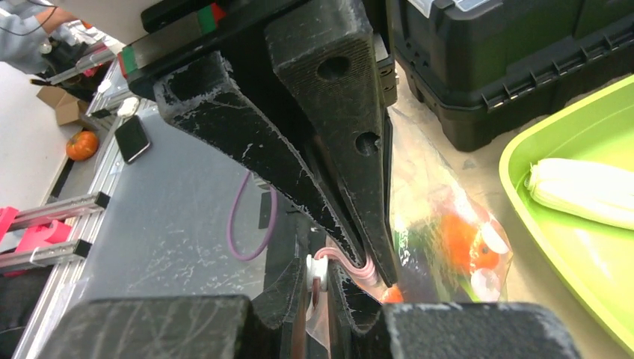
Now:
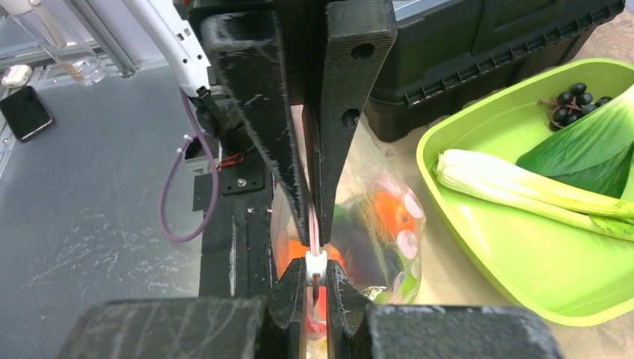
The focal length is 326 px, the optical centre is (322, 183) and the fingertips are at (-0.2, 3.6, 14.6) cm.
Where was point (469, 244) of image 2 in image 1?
[568, 279]
